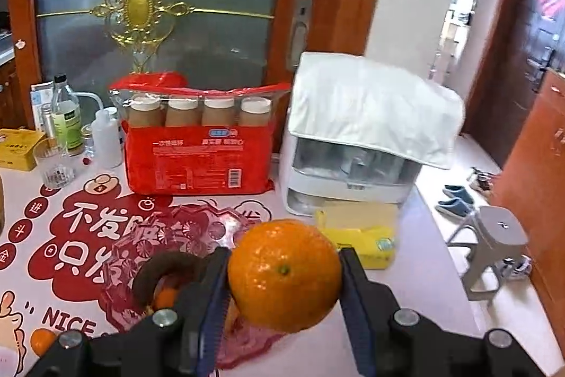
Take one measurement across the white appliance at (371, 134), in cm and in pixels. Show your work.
Real span: about 23.3 cm
Opposite edges: (359, 200), (385, 64)
Span in pixels = sqrt((385 - 359)^2 + (200 - 64)^2) = 138 px
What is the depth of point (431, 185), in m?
2.03
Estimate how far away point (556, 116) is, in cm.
135.7
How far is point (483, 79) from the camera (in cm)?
256.0
